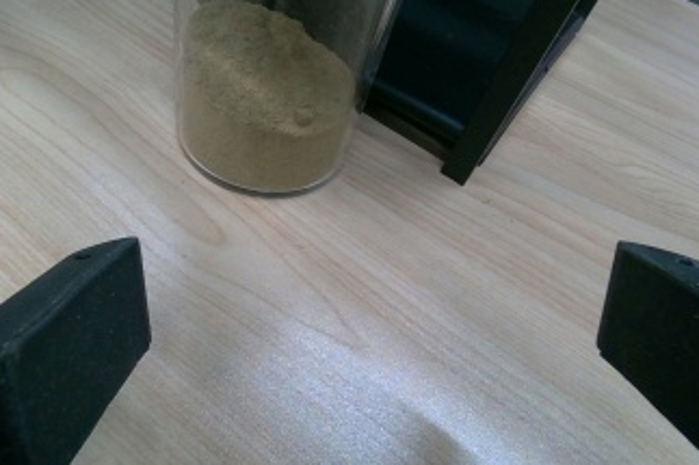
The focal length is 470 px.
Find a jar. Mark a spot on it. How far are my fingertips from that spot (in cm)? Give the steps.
Where the fingertips would meet: at (368, 256), depth ≈ 11.2 cm
Jar: at (282, 20), depth ≈ 7.9 cm
Ahead = object depth - fingertip depth = 7.9 - 11.2 = -3.3 cm
Right of the fingertips ≈ -1.7 cm
Down from the fingertips ≈ -4.2 cm
Straight-line distance = √(ahead² + right² + down²) = √((-3.3)² + (-1.7)² + (-4.2)²) = 5.6 cm
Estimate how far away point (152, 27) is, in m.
0.142
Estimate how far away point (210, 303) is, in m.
0.090
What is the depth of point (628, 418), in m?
0.093
